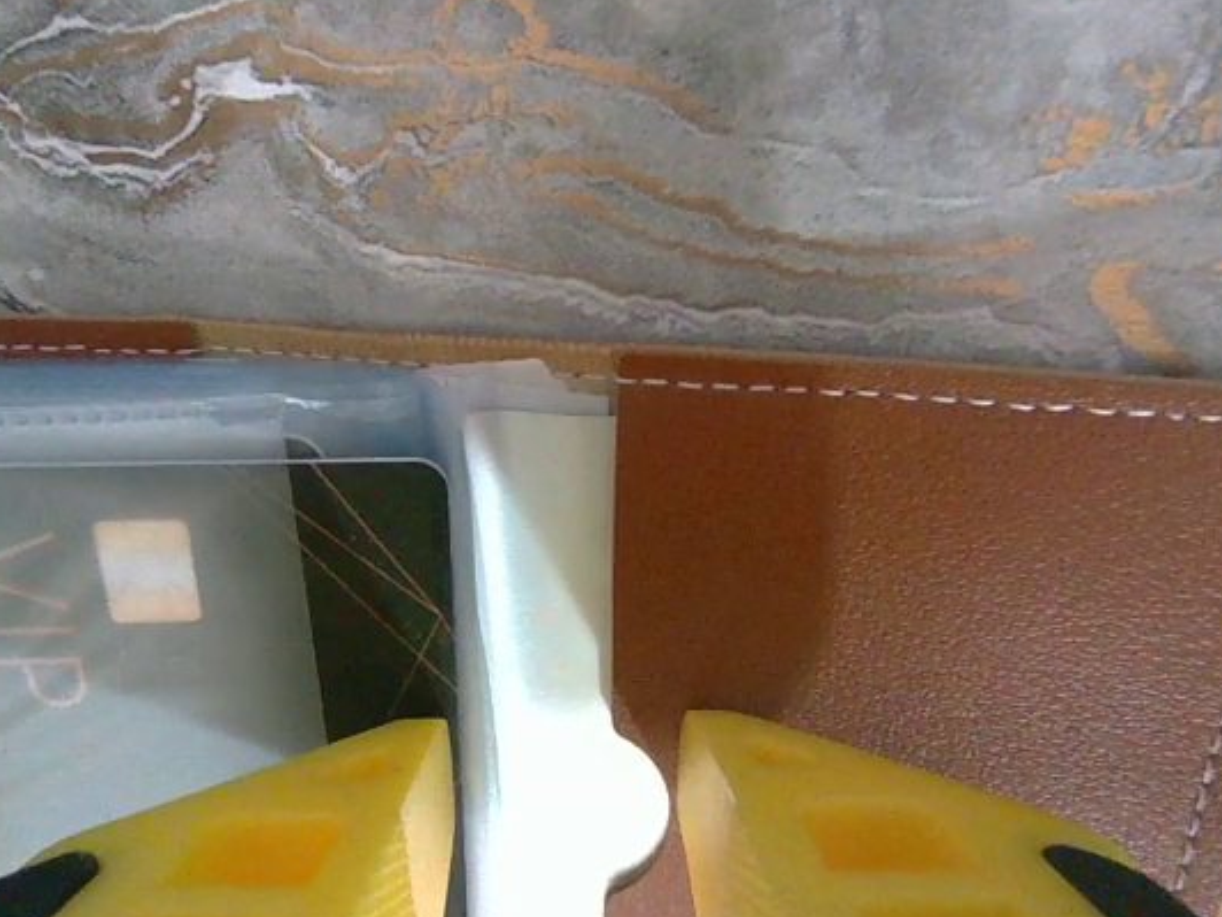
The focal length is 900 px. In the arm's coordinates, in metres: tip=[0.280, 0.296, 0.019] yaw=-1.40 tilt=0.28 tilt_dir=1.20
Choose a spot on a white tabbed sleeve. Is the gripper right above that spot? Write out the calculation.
White tabbed sleeve: pixel (547, 649)
Where the gripper would land: (571, 756)
Error right in the image ≈ -0.002 m
Error up in the image ≈ 0.013 m
Image right, in the arm's axes = (cos(yaw), sin(yaw)) = (cos(-1.40), sin(-1.40)) = (0.170, -0.985)
Image up, in the arm's axes = (-sin(yaw), cos(yaw)) = (0.985, 0.170)
Move = error right * image right + error up * image up = -0.002 * (0.170, -0.985) + 0.013 * (0.985, 0.170) = (0.012, 0.004) m
New position = tip + move = (0.280, 0.296) + (0.012, 0.004) = (0.292, 0.300) m
Distance to move = sqrt(0.012^2 + 0.004^2) = 0.013 m
Lined up (within 0.02 m)? 0.013 < 0.02, so yes
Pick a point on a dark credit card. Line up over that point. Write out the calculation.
Dark credit card: pixel (375, 575)
Where the gripper would land: (571, 756)
Error right in the image ≈ -0.017 m
Error up in the image ≈ 0.022 m
Image right, in the arm's axes = (cos(yaw), sin(yaw)) = (cos(-1.40), sin(-1.40)) = (0.170, -0.985)
Image up, in the arm's axes = (-sin(yaw), cos(yaw)) = (0.985, 0.170)
Move = error right * image right + error up * image up = -0.017 * (0.170, -0.985) + 0.022 * (0.985, 0.170) = (0.019, 0.020) m
New position = tip + move = (0.280, 0.296) + (0.019, 0.020) = (0.299, 0.316) m
Distance to move = sqrt(0.019^2 + 0.020^2) = 0.028 m
Already lined up (within 0.02 m)? 0.028 >= 0.02, so no
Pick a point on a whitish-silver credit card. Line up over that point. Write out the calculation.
Whitish-silver credit card: pixel (53, 623)
Where the gripper would land: (571, 756)
Error right in the image ≈ -0.049 m
Error up in the image ≈ 0.017 m
Image right, in the arm's axes = (cos(yaw), sin(yaw)) = (cos(-1.40), sin(-1.40)) = (0.170, -0.985)
Image up, in the arm's axes = (-sin(yaw), cos(yaw)) = (0.985, 0.170)
Move = error right * image right + error up * image up = -0.049 * (0.170, -0.985) + 0.017 * (0.985, 0.170) = (0.008, 0.051) m
New position = tip + move = (0.280, 0.296) + (0.008, 0.051) = (0.288, 0.347) m
Distance to move = sqrt(0.008^2 + 0.051^2) = 0.052 m
Already lined up (within 0.02 m)? 0.052 >= 0.02, so no
